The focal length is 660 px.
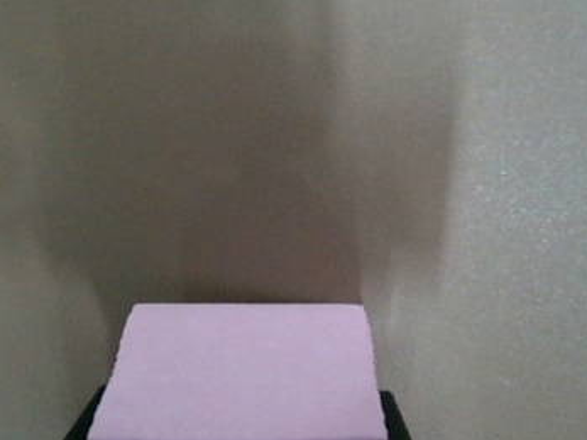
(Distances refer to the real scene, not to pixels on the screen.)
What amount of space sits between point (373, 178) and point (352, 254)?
21mm

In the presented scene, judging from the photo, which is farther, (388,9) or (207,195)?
(207,195)

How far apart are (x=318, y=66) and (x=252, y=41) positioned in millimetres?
17

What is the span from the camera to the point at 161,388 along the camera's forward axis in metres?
0.13

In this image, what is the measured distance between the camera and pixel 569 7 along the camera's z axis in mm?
147

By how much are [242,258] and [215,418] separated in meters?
0.06

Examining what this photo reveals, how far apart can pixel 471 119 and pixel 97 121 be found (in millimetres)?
94

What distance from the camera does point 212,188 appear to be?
171 mm

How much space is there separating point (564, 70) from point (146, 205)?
109 mm

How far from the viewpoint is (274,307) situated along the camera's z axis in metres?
0.17

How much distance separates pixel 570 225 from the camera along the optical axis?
16.3 cm

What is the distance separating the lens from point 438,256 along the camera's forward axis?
17.0 cm

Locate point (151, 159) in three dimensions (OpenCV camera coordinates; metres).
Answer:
(-0.037, -0.016, 0.170)

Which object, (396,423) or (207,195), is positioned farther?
(207,195)

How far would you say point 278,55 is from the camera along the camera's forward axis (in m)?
0.16

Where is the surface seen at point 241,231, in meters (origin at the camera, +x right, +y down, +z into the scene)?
(-0.014, 0.003, 0.174)

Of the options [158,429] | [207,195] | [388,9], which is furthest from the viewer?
[207,195]

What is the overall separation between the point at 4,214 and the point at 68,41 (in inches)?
2.06

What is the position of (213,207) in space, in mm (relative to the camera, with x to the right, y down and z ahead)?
(-21, -3, 173)

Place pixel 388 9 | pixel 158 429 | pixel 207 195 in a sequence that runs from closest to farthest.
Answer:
pixel 158 429, pixel 388 9, pixel 207 195

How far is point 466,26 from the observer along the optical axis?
0.15 meters

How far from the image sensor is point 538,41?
150mm

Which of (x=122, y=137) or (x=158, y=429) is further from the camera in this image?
(x=122, y=137)
